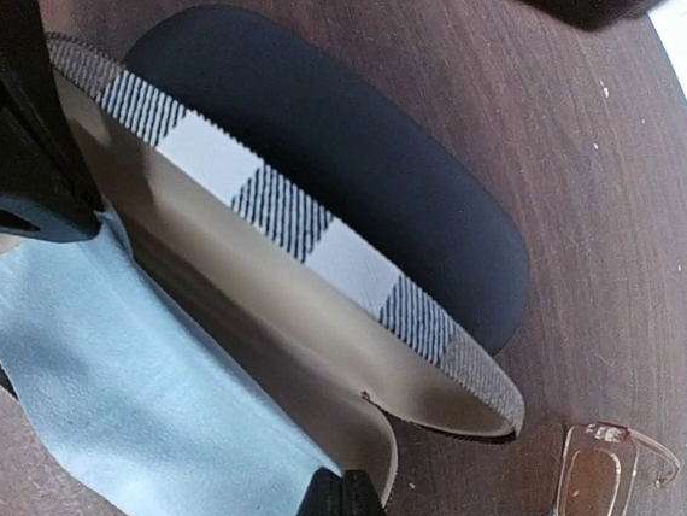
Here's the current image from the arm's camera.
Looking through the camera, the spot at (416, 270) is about 11.6 centimetres away.
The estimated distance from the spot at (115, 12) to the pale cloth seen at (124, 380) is 14.2 centimetres.
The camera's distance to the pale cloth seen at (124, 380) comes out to 9.6 centimetres.
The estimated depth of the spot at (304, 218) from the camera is 7.2 centimetres.
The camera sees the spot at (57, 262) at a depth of 9.8 centimetres.
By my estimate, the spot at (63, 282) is 9.7 centimetres from the camera.
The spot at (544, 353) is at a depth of 17.5 centimetres.
